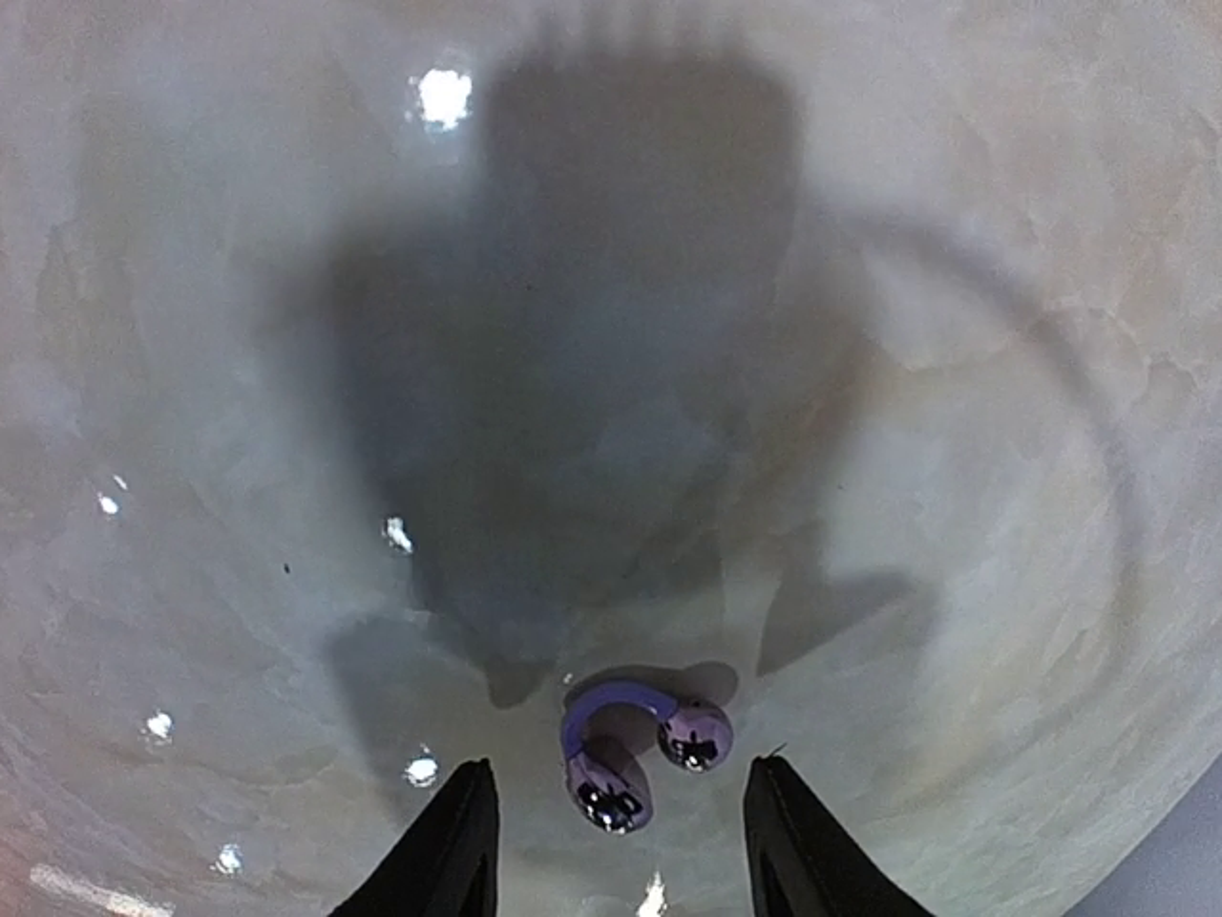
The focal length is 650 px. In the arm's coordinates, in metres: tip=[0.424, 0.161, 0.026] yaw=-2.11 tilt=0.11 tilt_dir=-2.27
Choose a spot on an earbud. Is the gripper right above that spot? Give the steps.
Earbud: at (695, 734)
Going straight down, the gripper lands at: (610, 717)
Error right in the image ≈ 0.014 m
Error up in the image ≈ 0.000 m
Image right, in the arm's axes = (cos(yaw), sin(yaw)) = (cos(-2.11), sin(-2.11)) = (-0.513, -0.858)
Image up, in the arm's axes = (-sin(yaw), cos(yaw)) = (0.858, -0.513)
Move = error right × image right + error up × image up = 0.014 × (-0.513, -0.858) + 0.000 × (0.858, -0.513) = (-0.007, -0.012) m
Target = tip + move = (0.424, 0.161) + (-0.007, -0.012) = (0.417, 0.149) m
Distance to move = √((-0.007)² + (-0.012)²) = 0.014 m
Lined up (within 0.02 m)? 0.014 < 0.02, so yes
